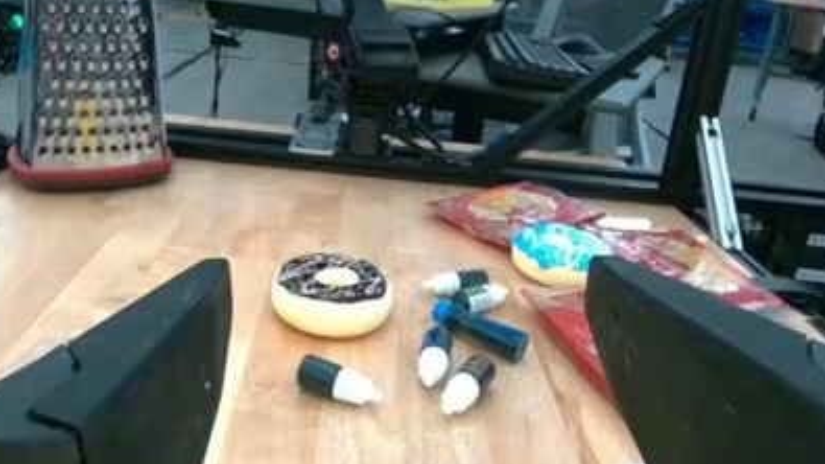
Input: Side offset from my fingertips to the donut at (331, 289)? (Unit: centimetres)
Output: Left: 2.0 cm
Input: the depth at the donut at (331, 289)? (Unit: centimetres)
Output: About 45.0 cm
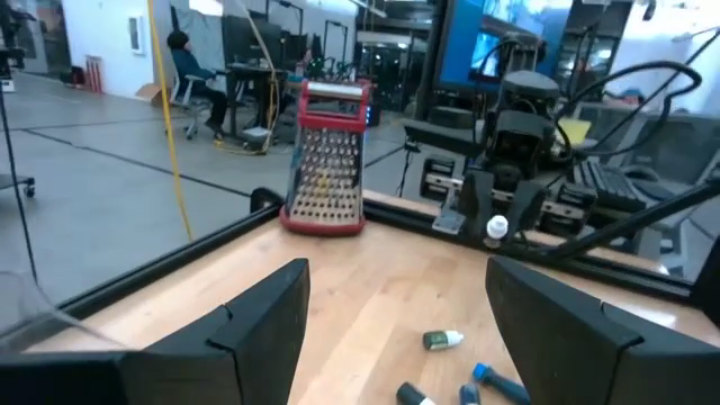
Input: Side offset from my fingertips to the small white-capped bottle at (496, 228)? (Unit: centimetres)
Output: Right: 11.1 cm
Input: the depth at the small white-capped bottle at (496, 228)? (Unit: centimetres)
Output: About 33.2 cm
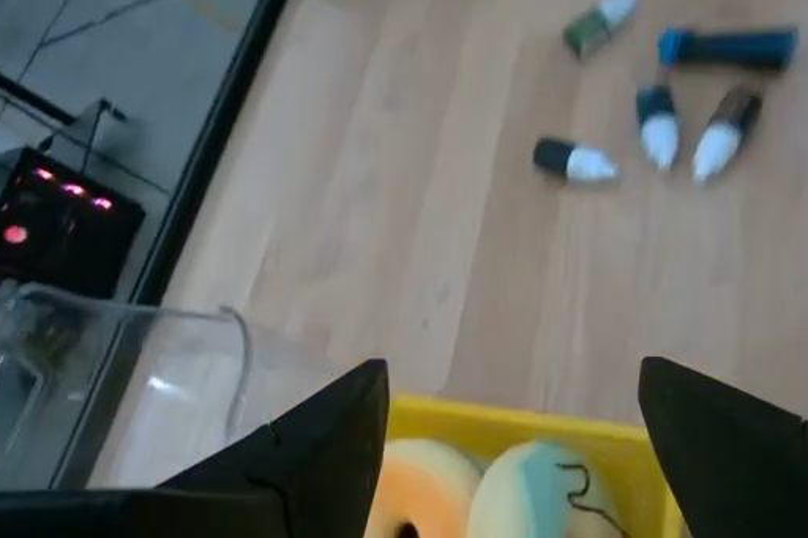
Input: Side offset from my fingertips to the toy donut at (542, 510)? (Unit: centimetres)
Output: Right: 1.7 cm
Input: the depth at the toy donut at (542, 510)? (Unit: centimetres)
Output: About 17.9 cm
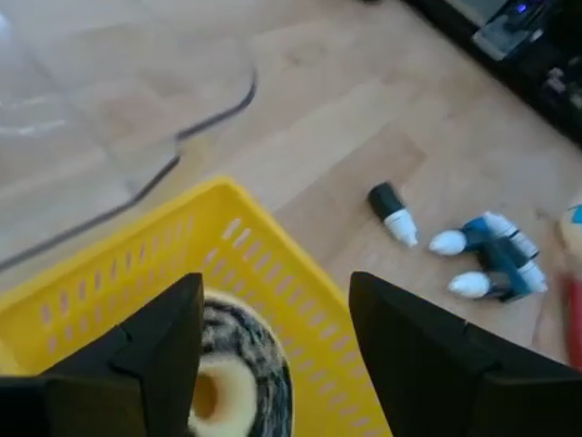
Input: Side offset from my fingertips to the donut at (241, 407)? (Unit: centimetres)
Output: Left: 0.9 cm
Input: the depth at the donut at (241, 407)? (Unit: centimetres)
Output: About 14.6 cm
